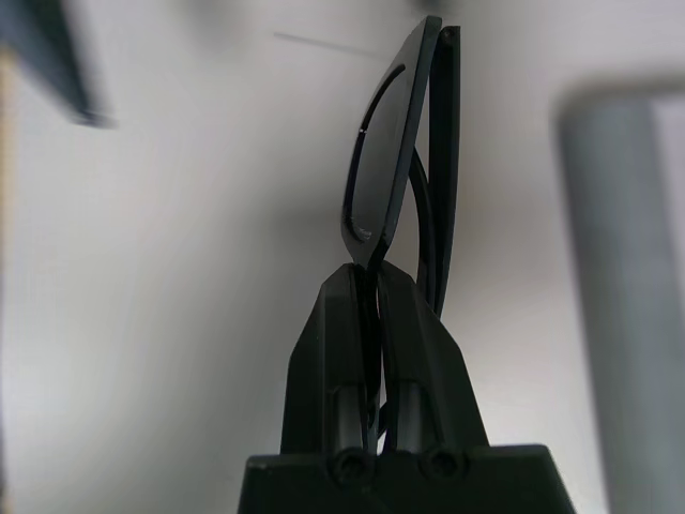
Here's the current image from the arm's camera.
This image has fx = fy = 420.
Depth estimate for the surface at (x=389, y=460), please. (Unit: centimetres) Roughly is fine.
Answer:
6 cm.
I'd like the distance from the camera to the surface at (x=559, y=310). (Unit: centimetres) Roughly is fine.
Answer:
17 cm.
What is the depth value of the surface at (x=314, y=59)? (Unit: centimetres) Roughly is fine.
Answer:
16 cm.
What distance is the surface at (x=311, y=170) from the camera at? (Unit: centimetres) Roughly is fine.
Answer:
16 cm.
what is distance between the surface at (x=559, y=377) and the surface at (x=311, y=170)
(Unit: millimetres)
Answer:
127 mm.
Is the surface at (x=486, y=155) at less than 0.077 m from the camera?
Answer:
Nope.
